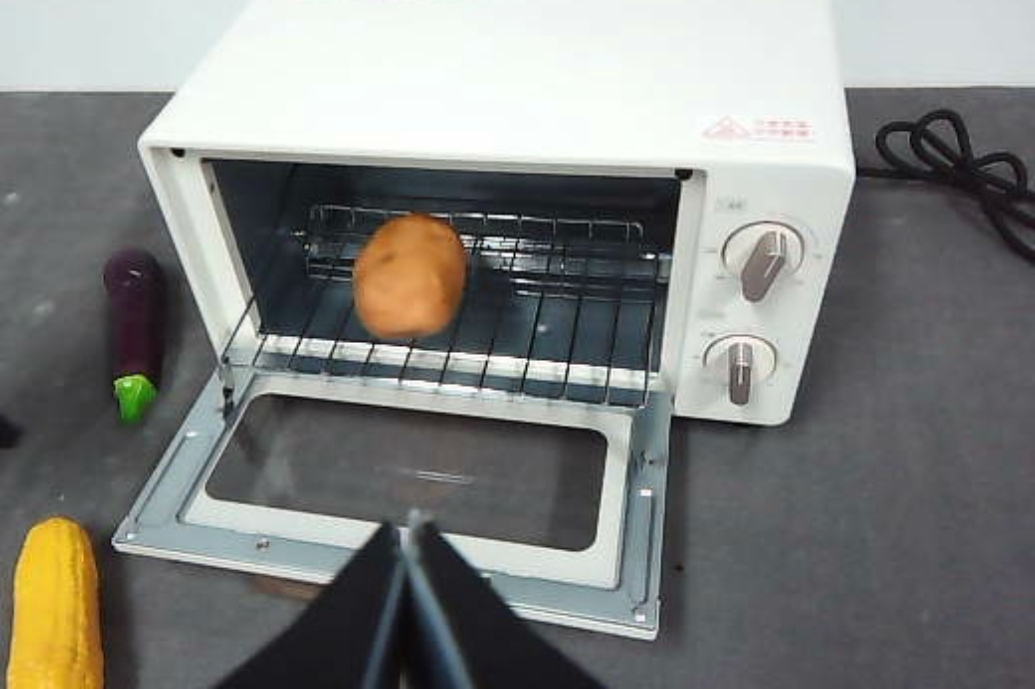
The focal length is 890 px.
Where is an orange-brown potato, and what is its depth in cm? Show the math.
Position in the image: (413, 273)
Edge pixels: (410, 214), (410, 339)
Size in the image = 339 - 214 = 125 px
Real size ~ 7.5 cm
Depth = focal length * real size / size in the image = 890 * 7.5 / 125 = 53.4 cm
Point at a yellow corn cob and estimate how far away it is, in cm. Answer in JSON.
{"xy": [54, 616], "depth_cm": 47.0}
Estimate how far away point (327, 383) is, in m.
0.586
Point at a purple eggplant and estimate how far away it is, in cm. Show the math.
Position in the image: (132, 329)
Edge pixels: (108, 336), (166, 333)
Size in the image = sqrt((166 - 108)**2 + (336 - 333)**2) = 58 px
Real size ~ 4.0 cm
Depth = focal length * real size / size in the image = 890 * 4.0 / 58 = 61.4 cm
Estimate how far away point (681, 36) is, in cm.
49.9
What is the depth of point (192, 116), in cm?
49.3
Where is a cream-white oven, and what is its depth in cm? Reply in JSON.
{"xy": [558, 52], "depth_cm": 50.3}
